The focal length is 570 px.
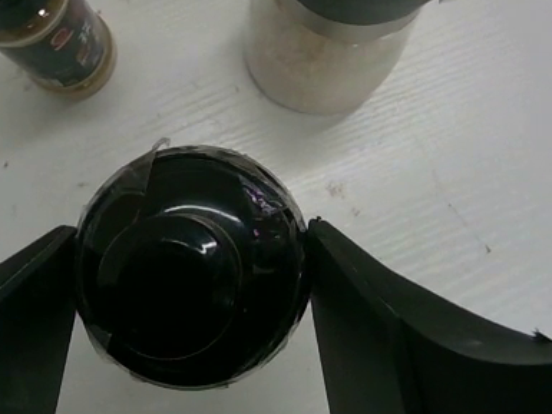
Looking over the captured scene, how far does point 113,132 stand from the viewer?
23.7 centimetres

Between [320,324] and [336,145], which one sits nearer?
[320,324]

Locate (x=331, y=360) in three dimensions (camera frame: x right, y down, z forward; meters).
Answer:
(0.012, 0.033, 0.128)

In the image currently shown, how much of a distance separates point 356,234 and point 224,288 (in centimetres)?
13.5

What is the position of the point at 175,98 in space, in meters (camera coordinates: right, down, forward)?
(-0.044, -0.047, 0.240)

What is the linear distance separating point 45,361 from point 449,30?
0.705 feet

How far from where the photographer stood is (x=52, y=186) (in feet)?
0.768

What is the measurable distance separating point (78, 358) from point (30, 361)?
13.3cm

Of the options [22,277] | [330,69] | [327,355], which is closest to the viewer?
[22,277]

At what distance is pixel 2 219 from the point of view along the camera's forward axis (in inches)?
9.11

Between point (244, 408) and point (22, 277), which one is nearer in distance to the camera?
point (22, 277)

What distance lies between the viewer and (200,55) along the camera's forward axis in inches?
9.54

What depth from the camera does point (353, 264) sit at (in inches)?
4.43

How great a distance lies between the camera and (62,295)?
129 millimetres

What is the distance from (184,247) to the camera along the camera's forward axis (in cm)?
11.3

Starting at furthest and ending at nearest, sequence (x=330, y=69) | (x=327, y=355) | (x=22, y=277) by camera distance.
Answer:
(x=330, y=69)
(x=327, y=355)
(x=22, y=277)

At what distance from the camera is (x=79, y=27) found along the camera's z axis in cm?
19.0

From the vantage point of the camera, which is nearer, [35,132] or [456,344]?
[456,344]

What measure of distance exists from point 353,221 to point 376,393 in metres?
0.152

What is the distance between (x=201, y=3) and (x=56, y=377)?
0.176 meters

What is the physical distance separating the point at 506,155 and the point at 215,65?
13.0 centimetres

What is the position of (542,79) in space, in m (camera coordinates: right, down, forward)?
(0.115, -0.056, 0.254)

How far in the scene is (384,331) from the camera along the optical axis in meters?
0.088
